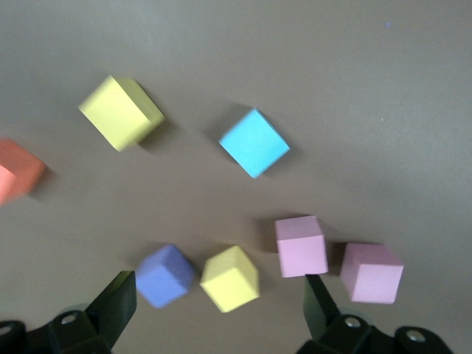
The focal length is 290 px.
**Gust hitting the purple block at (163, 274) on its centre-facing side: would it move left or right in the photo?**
left

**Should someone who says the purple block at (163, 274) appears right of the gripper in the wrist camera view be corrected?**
yes

